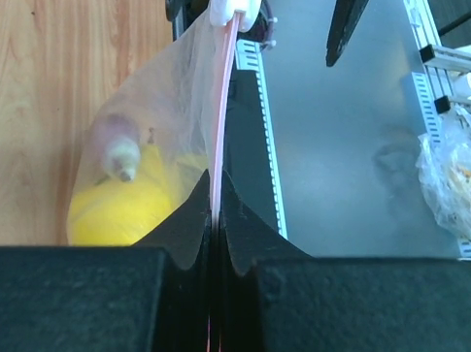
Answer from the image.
Compared with the jaws, the yellow fruit located at (119, 209) is off to the left.
Depth-wise, along the approach, the yellow fruit located at (119, 209) lies in front of the fingers by 0.038 m.
